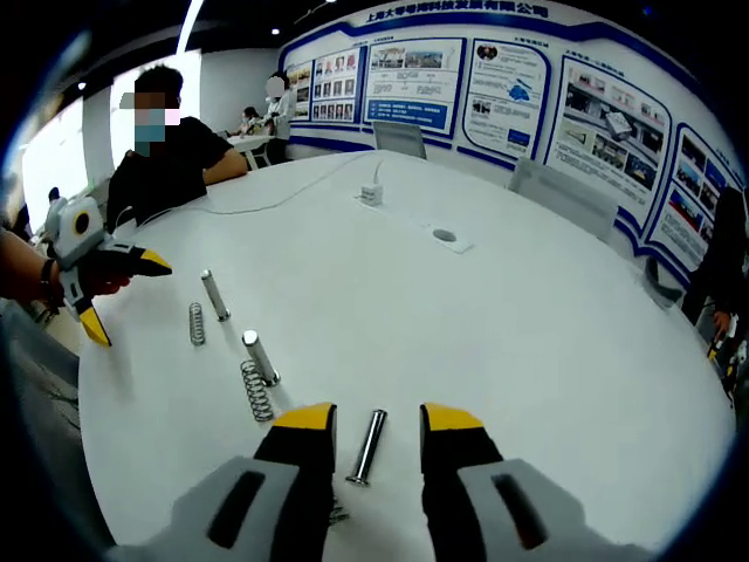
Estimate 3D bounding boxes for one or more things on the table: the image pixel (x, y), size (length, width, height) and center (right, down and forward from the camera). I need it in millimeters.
- metal pin: [251, 341], [13, 10, 57], [-81, 59, 161] mm

